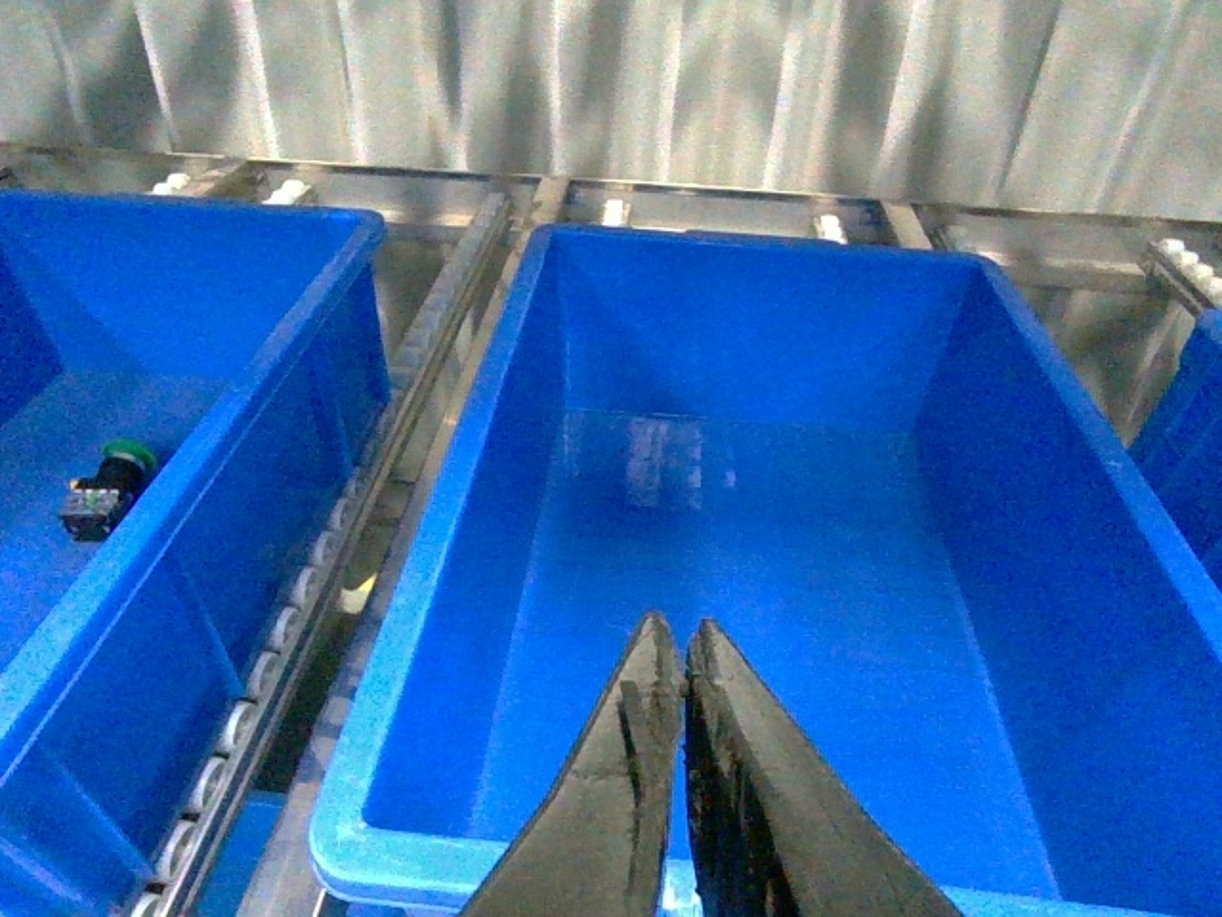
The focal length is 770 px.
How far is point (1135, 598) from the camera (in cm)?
36.1
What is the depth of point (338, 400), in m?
0.552
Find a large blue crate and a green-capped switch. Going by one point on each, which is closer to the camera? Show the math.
Large blue crate: pixel (430, 612), depth ≈ 32.2 cm
Green-capped switch: pixel (105, 486), depth ≈ 55.3 cm
Depths: 32.2 < 55.3
Closer: large blue crate
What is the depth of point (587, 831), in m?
0.066
